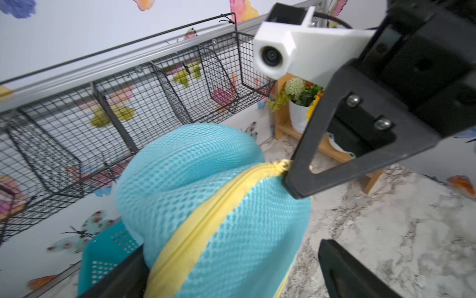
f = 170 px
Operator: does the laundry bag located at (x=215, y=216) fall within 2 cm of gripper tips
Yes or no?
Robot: no
